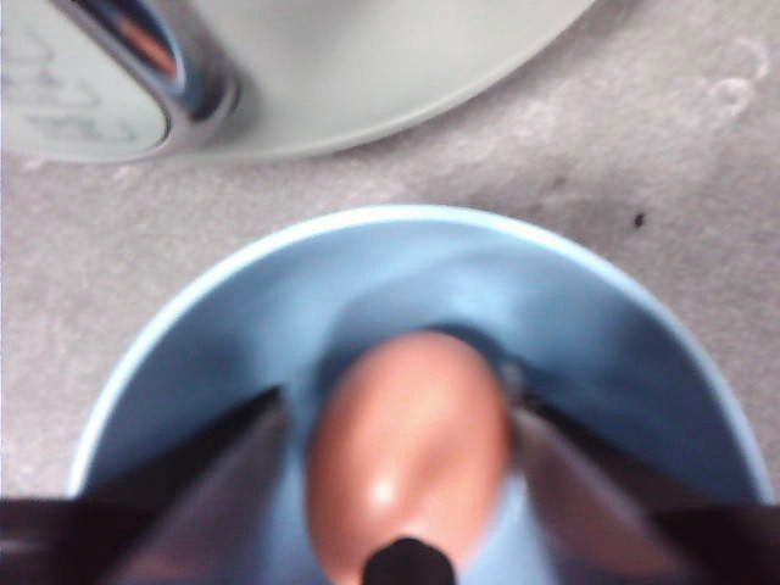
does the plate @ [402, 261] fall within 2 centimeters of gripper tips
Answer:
no
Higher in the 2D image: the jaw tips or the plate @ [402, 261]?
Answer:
the plate @ [402, 261]
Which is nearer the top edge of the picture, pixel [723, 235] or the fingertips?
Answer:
pixel [723, 235]
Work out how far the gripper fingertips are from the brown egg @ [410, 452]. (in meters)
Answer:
0.020 meters
